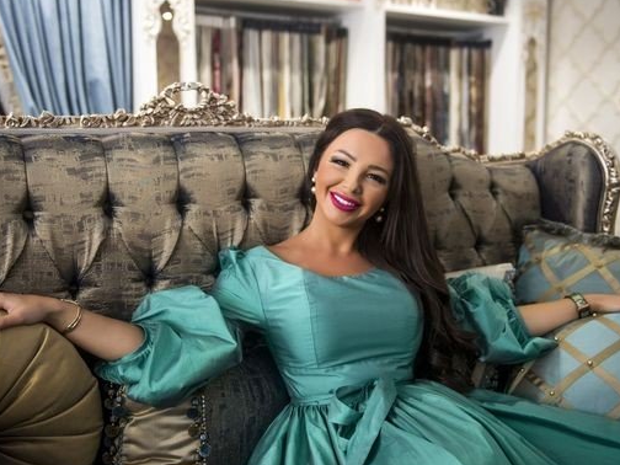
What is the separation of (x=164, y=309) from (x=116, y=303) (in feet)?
0.51

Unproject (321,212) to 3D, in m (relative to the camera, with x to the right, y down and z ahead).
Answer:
(0.03, -0.04, 1.49)

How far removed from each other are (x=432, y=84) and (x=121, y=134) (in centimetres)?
182

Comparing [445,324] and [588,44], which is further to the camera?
[588,44]

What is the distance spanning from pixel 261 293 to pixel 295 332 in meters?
0.11

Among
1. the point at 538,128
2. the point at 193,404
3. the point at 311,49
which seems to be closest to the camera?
the point at 193,404

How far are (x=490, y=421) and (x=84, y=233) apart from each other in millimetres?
856

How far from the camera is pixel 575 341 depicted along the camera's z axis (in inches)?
56.7

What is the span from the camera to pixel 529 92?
3116 mm

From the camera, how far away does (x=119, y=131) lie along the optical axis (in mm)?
1498

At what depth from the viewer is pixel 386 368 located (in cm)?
138

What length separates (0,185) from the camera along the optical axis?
1265 mm

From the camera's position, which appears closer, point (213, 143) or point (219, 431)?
point (219, 431)

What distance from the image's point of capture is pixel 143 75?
2.25 metres

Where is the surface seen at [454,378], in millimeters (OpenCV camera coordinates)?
(313, 316, 1474)

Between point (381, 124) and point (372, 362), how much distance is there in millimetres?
517

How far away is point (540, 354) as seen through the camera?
1471 millimetres

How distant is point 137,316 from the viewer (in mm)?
1280

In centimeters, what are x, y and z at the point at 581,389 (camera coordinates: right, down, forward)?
(55, 32, 138)

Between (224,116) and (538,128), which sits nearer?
(224,116)

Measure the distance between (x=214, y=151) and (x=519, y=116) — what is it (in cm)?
195

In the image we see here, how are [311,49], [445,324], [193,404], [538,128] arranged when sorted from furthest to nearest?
[538,128] → [311,49] → [445,324] → [193,404]

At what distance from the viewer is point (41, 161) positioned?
4.31 ft
